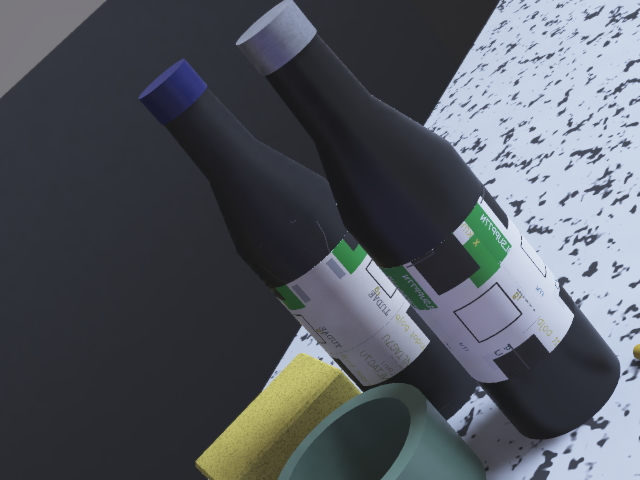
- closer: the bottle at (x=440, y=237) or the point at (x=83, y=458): The bottle at (x=440, y=237).
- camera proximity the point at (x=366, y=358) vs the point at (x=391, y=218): The point at (x=391, y=218).
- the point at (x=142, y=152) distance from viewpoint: 1092mm.
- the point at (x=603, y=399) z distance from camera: 496mm.
